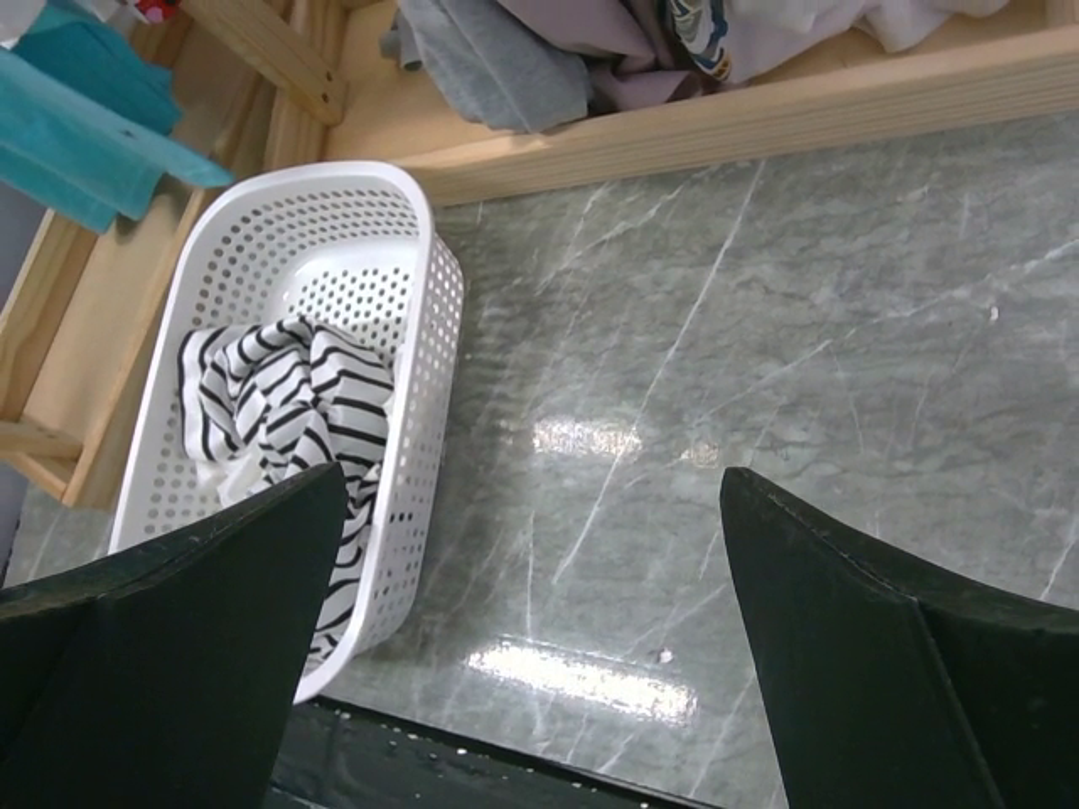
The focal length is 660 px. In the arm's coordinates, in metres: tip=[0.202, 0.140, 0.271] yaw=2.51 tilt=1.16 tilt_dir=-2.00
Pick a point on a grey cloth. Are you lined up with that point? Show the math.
Grey cloth: pixel (508, 80)
Where the gripper would land if lowered straight down: (740, 531)
Offset right in the picture ≈ -0.095 m
Offset up in the picture ≈ 0.253 m
Picture right, in the arm's axes = (cos(yaw), sin(yaw)) = (cos(2.51), sin(2.51)) = (-0.807, 0.590)
Picture up, in the arm's axes = (-sin(yaw), cos(yaw)) = (-0.590, -0.807)
Move = offset right × picture right + offset up × picture up = -0.095 × (-0.807, 0.590) + 0.253 × (-0.590, -0.807) = (-0.073, -0.260) m
Target = tip + move = (0.202, 0.140) + (-0.073, -0.260) = (0.129, -0.120) m
Length of the move = √((-0.073)² + (-0.260)²) = 0.270 m
Lined up (within 0.02 m)? 0.270 ≥ 0.02, so no
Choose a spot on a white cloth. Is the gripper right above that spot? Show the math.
White cloth: pixel (282, 396)
Where the gripper would land if lowered straight down: (740, 531)
Offset right in the picture ≈ -0.282 m
Offset up in the picture ≈ 0.090 m
Picture right, in the arm's axes = (cos(yaw), sin(yaw)) = (cos(2.51), sin(2.51)) = (-0.807, 0.590)
Picture up, in the arm's axes = (-sin(yaw), cos(yaw)) = (-0.590, -0.807)
Move = offset right × picture right + offset up × picture up = -0.282 × (-0.807, 0.590) + 0.090 × (-0.590, -0.807) = (0.174, -0.239) m
Target = tip + move = (0.202, 0.140) + (0.174, -0.239) = (0.376, -0.099) m
Length of the move = √(0.174² + (-0.239)²) = 0.296 m
Lined up (within 0.02 m)? 0.296 ≥ 0.02, so no
